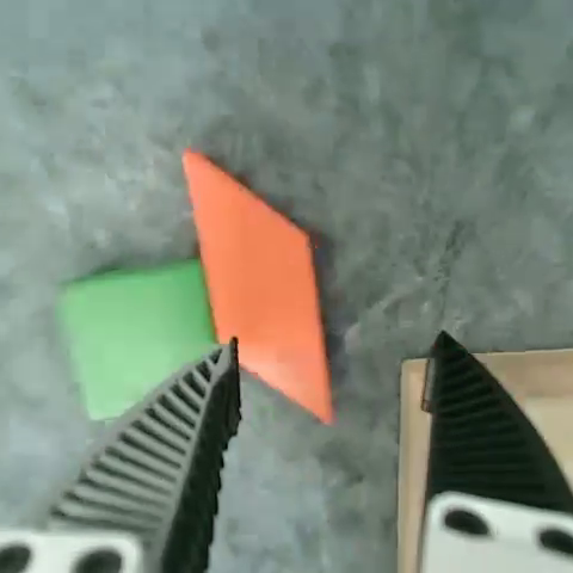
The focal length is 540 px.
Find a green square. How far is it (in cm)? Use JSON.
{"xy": [135, 333], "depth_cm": 13.3}
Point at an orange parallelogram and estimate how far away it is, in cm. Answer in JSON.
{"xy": [259, 279], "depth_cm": 12.8}
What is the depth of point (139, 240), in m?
0.135
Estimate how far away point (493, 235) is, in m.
0.139
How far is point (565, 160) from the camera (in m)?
0.135
